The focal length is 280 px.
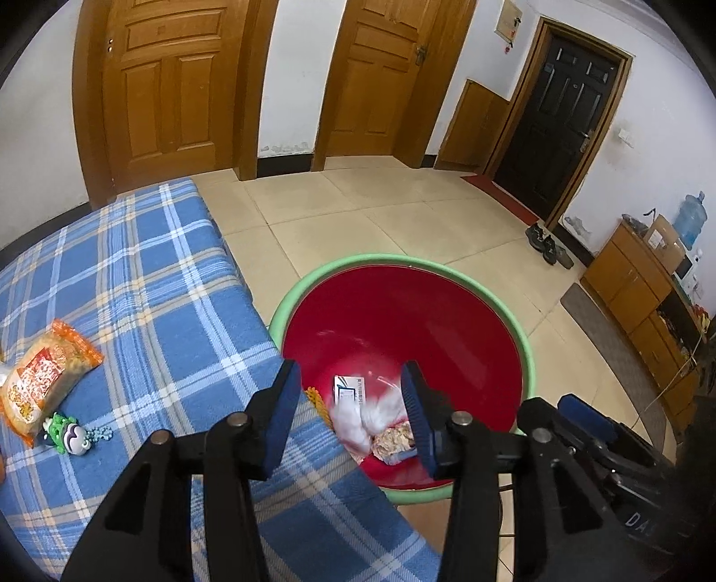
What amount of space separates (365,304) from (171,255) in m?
0.219

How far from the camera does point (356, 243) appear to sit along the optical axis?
1.191 meters

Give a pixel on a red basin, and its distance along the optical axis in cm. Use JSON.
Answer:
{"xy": [487, 304], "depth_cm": 27.3}

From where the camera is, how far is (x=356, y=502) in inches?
4.70

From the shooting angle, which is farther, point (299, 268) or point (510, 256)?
point (510, 256)

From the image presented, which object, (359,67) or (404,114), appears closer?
(359,67)

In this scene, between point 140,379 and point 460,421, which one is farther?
point 140,379

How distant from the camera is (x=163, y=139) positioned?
1056mm

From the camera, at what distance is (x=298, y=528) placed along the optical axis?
4.07 inches

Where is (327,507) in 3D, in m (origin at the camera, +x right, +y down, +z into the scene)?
(-0.015, 0.112, 0.115)

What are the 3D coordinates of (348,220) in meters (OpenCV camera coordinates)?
(-0.030, -0.372, 1.300)

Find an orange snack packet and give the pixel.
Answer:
(42, 379)

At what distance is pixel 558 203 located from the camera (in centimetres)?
187.1

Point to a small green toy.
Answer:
(67, 433)

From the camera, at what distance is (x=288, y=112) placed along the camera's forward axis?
1.199 metres

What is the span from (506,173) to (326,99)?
2.008 m

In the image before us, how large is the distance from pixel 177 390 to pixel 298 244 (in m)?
1.015

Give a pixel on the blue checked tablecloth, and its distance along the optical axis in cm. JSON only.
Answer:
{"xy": [133, 286], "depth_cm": 17.1}

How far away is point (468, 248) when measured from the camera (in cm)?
138.1

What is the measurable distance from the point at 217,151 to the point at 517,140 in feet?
8.592

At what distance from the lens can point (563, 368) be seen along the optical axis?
952 mm
